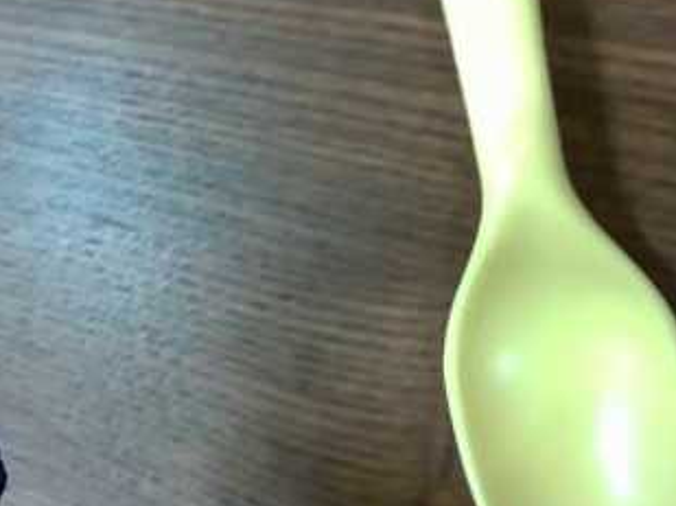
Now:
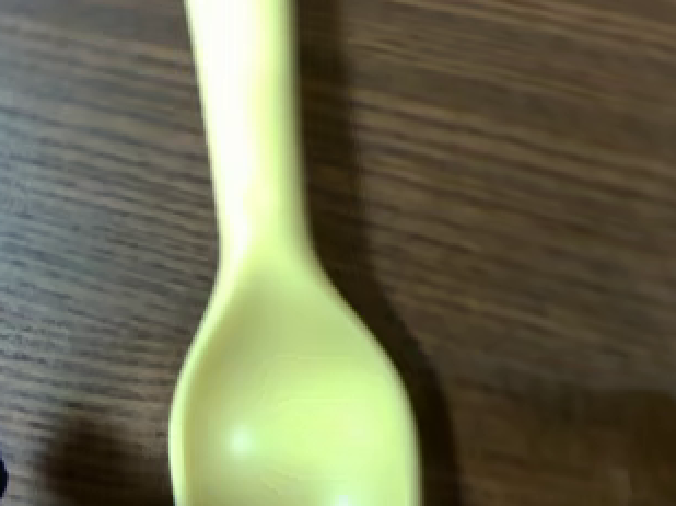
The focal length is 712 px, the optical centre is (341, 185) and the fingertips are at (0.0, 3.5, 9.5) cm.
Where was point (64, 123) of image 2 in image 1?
[316, 89]
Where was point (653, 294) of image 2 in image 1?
out of view
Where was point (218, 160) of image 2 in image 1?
[472, 102]
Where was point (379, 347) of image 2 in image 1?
[645, 277]
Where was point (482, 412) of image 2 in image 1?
out of view
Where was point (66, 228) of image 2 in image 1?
[321, 183]
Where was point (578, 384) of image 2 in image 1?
out of view
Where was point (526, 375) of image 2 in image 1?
out of view
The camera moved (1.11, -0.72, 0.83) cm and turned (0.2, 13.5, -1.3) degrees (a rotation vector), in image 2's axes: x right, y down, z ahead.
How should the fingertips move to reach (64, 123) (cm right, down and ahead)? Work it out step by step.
Match in image 1: (316, 89)
Lens distortion: small
Corrected for the turn = (316, 89) rotated by (-0.2, -13.5, 1.3) degrees = (146, 86)
Parallax in x = 146 - 64 = 82 px
Pixels from centre = 146 - 341 = -195 px
Depth = (focal length · move right - pixels from centre · move ahead) / parallax = (712 · 1.11 - (-195) · 0.83) / 82 = (790.32 - (-161.85)) / 82 = 952.17 / 82 = 11.6 cm
Right of the camera = (x - centre x) · depth / focal length = (64 - 341) · 11.6 / 712 = -4.5 cm
Down from the camera = (y - centre y) · depth / focal length = (123 - 185) · 11.6 / 712 = -1.0 cm
From the fingertips = (right, down, depth) - fingertips = (-4.5, -1.0, 11.6) - (0.0, 3.5, 9.5) = (-4.5, -4.5, 2.1) cm
Would the fingertips close on that exact spot? no
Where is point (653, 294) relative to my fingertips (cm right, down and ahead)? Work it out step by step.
Match in image 1: out of view, so can't triangulate
Estimated depth ≈ 10.4 cm
Right of the camera = (x - centre x) · depth / focal length = (653 - 341) · 10.4 / 712 = 4.6 cm
Down from the camera = (y - centre y) · depth / focal length = (294 - 185) · 10.4 / 712 = 1.6 cm
From the fingertips = (right, down, depth) - fingertips = (4.6, 1.6, 10.4) - (0.0, 3.5, 9.5) = (4.6, -1.9, 0.9) cm
Would the fingertips close on that exact spot? no
